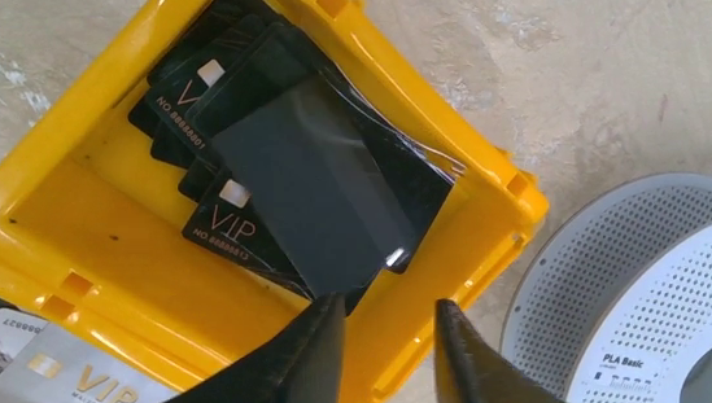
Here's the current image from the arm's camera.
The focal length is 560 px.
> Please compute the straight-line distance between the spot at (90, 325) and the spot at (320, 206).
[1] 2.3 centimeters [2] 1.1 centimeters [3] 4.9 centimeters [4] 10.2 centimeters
[4] 10.2 centimeters
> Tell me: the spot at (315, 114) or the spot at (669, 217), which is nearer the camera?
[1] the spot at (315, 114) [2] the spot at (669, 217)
[1] the spot at (315, 114)
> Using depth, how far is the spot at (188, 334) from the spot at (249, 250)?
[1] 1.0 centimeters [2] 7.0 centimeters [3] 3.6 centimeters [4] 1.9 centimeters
[2] 7.0 centimeters
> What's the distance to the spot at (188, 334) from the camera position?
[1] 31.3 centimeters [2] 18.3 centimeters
[2] 18.3 centimeters
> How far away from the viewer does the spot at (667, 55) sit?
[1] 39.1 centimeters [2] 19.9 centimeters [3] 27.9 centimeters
[3] 27.9 centimeters
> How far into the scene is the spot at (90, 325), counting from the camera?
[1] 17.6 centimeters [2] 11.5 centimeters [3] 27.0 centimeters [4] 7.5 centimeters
[1] 17.6 centimeters
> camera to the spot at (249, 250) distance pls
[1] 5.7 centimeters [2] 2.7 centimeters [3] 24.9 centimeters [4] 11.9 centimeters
[3] 24.9 centimeters
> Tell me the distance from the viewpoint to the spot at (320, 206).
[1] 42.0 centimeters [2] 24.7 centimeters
[2] 24.7 centimeters
